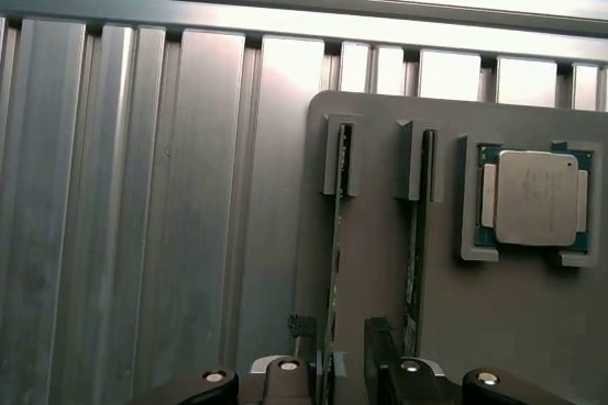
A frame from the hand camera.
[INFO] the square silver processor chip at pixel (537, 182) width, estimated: 0.04 m
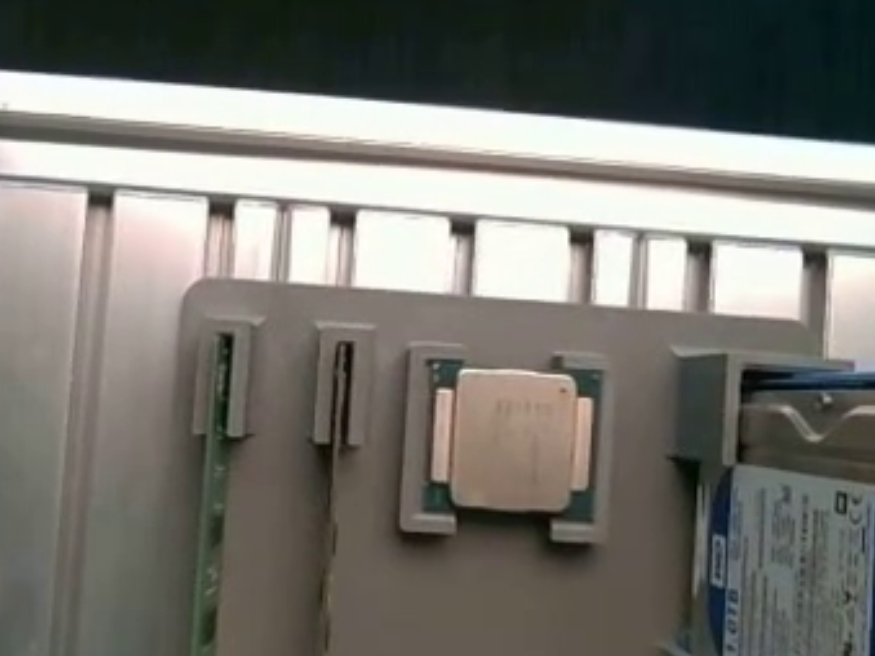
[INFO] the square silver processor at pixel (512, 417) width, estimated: 0.04 m
